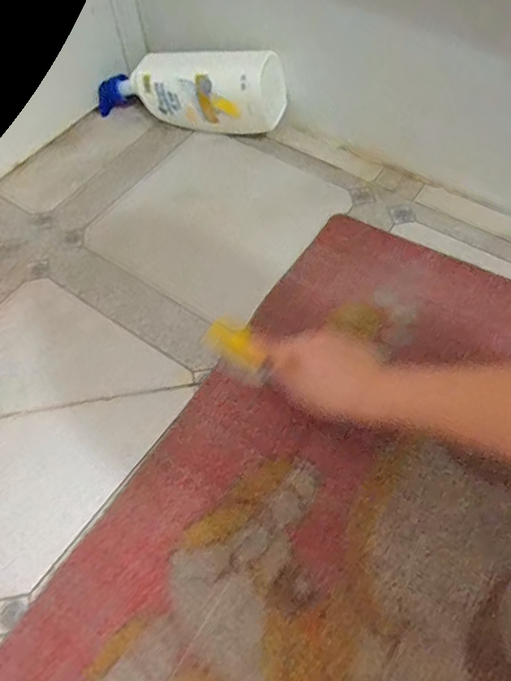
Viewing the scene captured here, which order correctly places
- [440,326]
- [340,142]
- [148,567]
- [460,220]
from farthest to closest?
[340,142], [460,220], [440,326], [148,567]

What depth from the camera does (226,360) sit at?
507mm

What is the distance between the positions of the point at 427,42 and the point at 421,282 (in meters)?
0.24

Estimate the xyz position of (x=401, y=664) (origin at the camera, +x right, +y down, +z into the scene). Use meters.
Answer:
(0.107, 0.238, 0.375)

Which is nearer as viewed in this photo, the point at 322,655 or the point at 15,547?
the point at 322,655

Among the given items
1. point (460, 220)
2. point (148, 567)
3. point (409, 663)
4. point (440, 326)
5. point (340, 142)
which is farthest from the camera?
point (340, 142)

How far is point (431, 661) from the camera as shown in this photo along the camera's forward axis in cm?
37.5

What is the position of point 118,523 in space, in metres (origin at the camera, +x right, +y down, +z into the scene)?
(-0.117, 0.155, 0.433)

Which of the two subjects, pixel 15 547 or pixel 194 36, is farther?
pixel 194 36

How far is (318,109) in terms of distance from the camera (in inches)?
26.37

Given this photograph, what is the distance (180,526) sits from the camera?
0.43 m

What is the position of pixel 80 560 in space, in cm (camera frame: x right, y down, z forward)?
(-14.4, 18.2, 42.2)

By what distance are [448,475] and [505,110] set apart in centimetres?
37.0

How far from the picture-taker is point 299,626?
0.39 meters

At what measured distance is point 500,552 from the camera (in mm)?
407

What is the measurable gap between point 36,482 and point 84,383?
0.10 m

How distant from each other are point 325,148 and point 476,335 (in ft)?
1.05

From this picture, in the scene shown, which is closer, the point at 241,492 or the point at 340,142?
the point at 241,492

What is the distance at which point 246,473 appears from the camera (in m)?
0.45

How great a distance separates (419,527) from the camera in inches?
16.54

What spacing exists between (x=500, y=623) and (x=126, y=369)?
1.271 ft

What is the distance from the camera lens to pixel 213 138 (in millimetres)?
677

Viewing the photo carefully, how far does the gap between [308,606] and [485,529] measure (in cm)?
15.6
